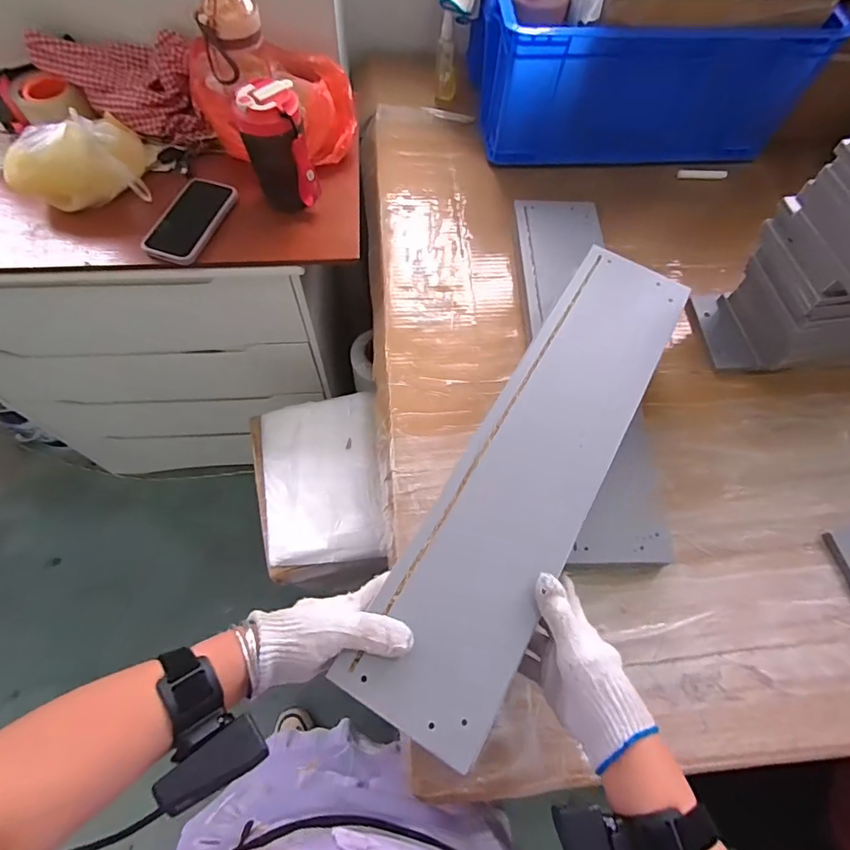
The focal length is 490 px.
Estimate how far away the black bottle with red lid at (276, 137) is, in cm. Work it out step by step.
Edges: (259, 78), (299, 211)
Physical size ≈ 19.3 cm
Size in the image = √((299 − 259)² + (211 − 78)²) = 139 px
Depth = focal length × physical size / size in the image = 490 × 19.3 / 139 = 68.0 cm
